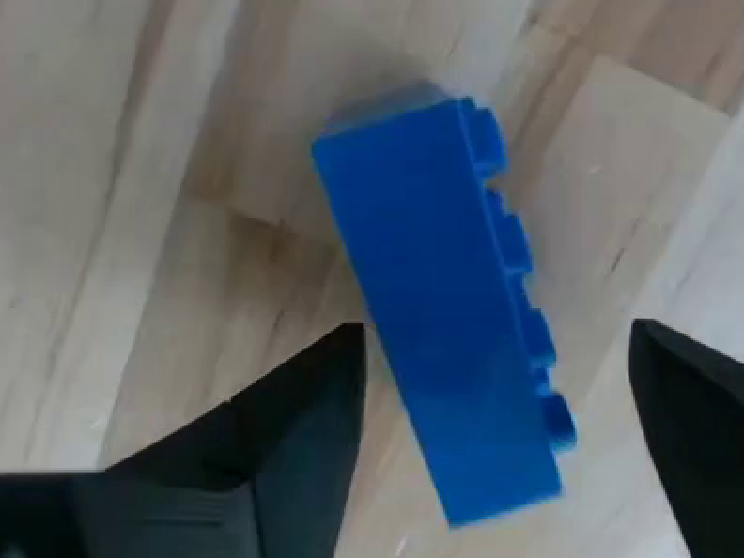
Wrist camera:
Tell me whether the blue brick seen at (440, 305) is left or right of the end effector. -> Easy: left.
